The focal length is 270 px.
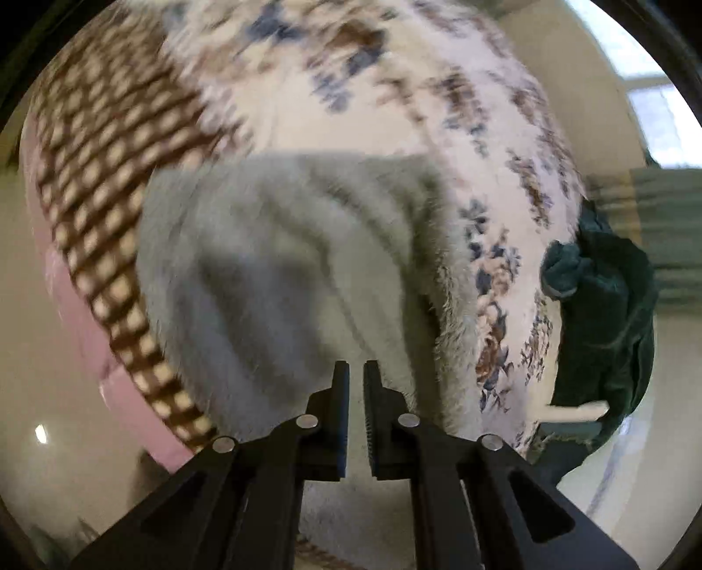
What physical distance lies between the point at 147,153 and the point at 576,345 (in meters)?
1.038

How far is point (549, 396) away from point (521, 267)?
1.751 feet

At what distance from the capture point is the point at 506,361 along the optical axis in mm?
488

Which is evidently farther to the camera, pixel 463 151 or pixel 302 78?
pixel 463 151

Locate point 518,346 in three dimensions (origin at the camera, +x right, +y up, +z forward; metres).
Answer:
(0.355, -0.098, 0.514)

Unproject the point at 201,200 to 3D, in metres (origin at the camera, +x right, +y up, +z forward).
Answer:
(-0.127, 0.083, 0.186)

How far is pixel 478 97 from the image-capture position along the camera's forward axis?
41.1cm

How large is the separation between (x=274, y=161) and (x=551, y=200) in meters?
0.790

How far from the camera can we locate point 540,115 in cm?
66.6

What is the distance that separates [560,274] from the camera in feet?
1.863

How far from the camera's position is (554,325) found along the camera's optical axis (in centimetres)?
64.8

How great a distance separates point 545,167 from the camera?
2.004 feet

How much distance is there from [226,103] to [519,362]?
26.76 inches

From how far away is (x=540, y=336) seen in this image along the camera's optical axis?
58.5 centimetres

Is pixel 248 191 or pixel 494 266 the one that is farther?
pixel 494 266

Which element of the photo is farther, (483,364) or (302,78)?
(483,364)

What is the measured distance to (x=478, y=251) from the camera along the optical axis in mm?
401
